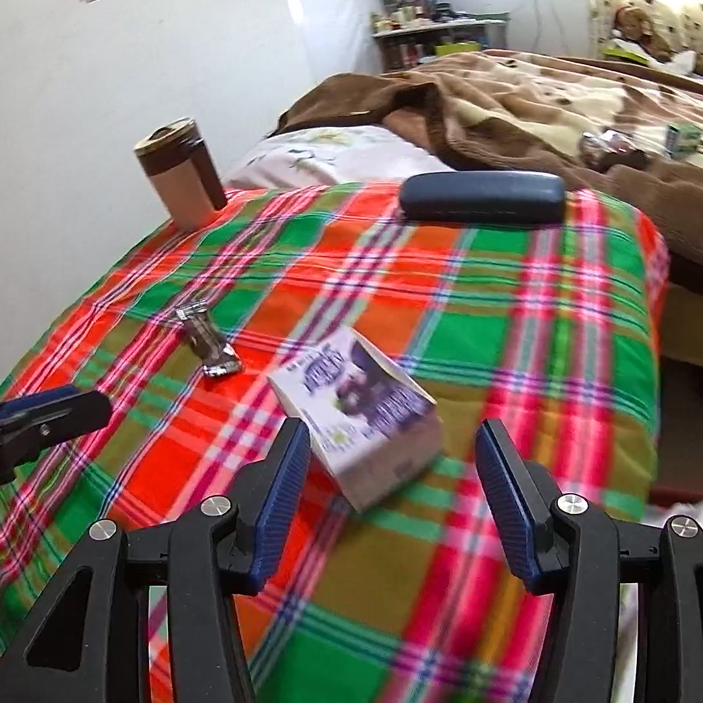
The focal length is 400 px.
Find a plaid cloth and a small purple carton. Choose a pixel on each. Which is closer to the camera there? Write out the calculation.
Plaid cloth: pixel (502, 315), depth ≈ 23.3 cm
Small purple carton: pixel (356, 415), depth ≈ 15.6 cm
Comparison: 15.6 < 23.3
Closer to the camera: small purple carton
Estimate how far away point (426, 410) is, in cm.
15.1
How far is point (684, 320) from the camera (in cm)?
43.3
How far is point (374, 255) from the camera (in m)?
0.309
